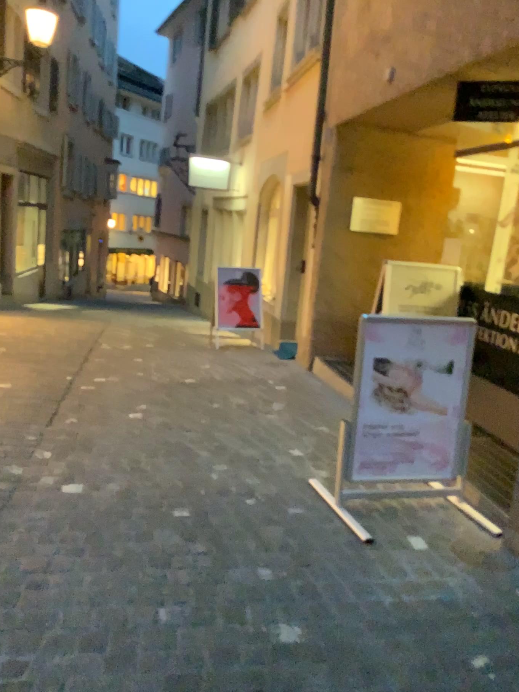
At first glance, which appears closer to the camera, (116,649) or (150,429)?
(116,649)

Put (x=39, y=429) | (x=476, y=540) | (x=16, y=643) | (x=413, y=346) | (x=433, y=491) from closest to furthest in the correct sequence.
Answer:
(x=16, y=643), (x=476, y=540), (x=413, y=346), (x=433, y=491), (x=39, y=429)

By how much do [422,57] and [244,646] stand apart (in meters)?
3.74

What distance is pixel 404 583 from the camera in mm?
2438

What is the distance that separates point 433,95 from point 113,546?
3.60m

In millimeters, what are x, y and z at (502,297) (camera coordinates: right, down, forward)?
(1813, -360, 4469)

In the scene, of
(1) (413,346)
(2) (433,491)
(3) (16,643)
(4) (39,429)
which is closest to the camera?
(3) (16,643)

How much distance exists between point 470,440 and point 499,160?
6.99ft

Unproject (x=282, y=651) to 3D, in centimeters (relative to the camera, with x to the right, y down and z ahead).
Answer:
(7, 100, 198)

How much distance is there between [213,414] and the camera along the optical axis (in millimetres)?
4529

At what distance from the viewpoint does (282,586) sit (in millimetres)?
2352

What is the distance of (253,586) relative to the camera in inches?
92.1

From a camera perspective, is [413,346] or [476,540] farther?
[413,346]

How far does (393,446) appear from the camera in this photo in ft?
10.3

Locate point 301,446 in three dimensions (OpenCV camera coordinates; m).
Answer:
(0.28, 0.67, 3.98)

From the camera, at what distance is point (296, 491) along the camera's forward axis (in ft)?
10.7

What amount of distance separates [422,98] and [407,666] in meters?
3.74

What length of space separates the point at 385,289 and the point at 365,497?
217cm

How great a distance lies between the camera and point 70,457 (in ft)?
11.5

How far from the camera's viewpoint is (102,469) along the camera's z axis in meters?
3.36

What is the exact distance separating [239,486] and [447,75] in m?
2.83

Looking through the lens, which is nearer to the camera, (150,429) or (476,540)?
(476,540)

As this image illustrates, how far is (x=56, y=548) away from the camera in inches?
98.0
